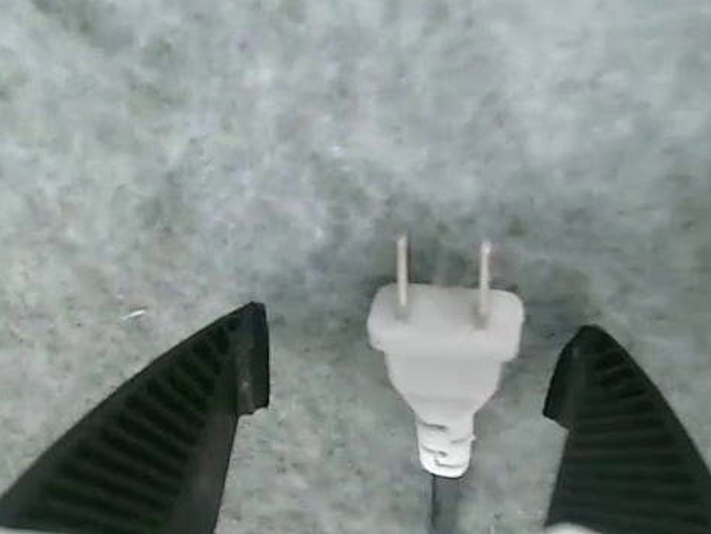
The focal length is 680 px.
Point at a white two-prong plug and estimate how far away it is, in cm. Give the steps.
Location: (447, 344)
Edges: (395, 387), (522, 333)
Apparent span = sqrt((522 - 395)**2 + (387 - 333)**2) = 138 px
True span ~ 2.5 cm
Distance from the camera = focal length * true span / apparent span = 680 * 2.5 / 138 = 12.3 cm
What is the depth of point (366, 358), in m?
0.13
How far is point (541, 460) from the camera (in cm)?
13.8
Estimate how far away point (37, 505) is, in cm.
8.1
